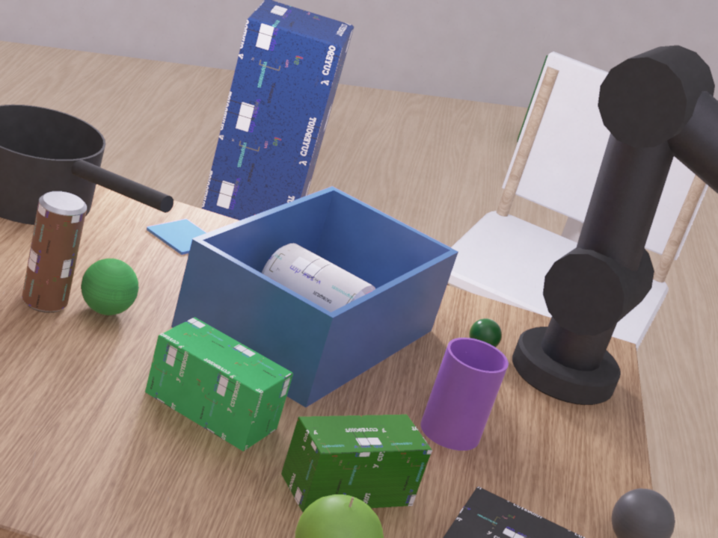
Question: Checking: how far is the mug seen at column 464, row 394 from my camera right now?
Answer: 1.46 metres

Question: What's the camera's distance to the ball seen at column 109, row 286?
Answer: 1.51 metres

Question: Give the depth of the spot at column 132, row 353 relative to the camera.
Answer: 1.49 metres

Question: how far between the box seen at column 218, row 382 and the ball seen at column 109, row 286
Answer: 0.22 metres

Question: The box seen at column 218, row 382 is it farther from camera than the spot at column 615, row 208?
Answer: no

